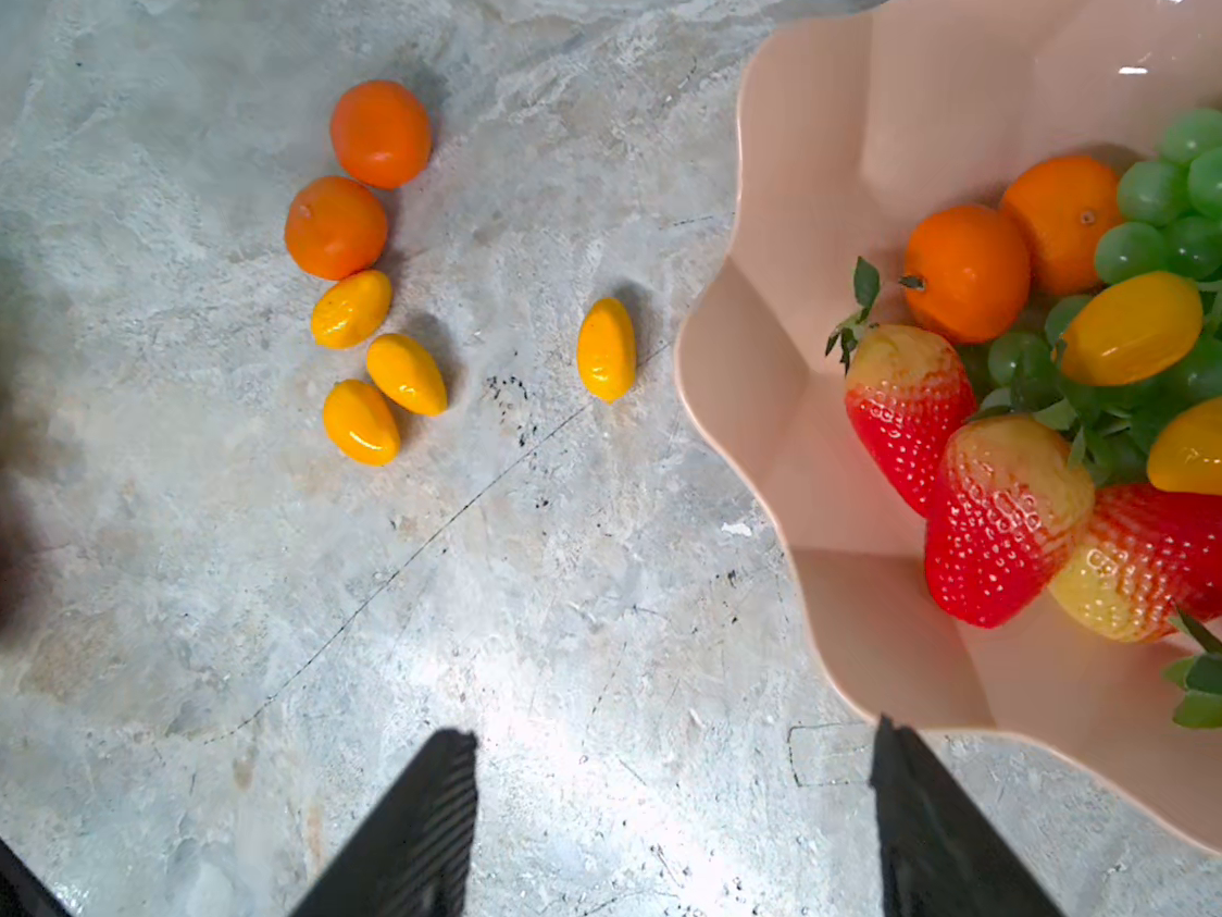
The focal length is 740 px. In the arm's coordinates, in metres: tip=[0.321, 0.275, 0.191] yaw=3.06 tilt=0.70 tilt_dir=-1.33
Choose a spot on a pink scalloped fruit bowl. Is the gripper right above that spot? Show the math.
Pink scalloped fruit bowl: at (1004, 47)
Going straight down, the gripper lands at: (786, 593)
Error right in the picture ≈ 0.080 m
Error up in the picture ≈ 0.171 m
Picture right, in the arm's axes = (cos(yaw), sin(yaw)) = (cos(3.06), sin(3.06)) = (-0.997, 0.082)
Picture up, in the arm's axes = (-sin(yaw), cos(yaw)) = (-0.082, -0.997)
Move = error right × picture right + error up × picture up = 0.080 × (-0.997, 0.082) + 0.171 × (-0.082, -0.997) = (-0.094, -0.164) m
New position = tip + move = (0.321, 0.275) + (-0.094, -0.164) = (0.227, 0.111) m
Length of the move = √((-0.094)² + (-0.164)²) = 0.189 m
Lined up (within 0.02 m)? 0.189 ≥ 0.02, so no
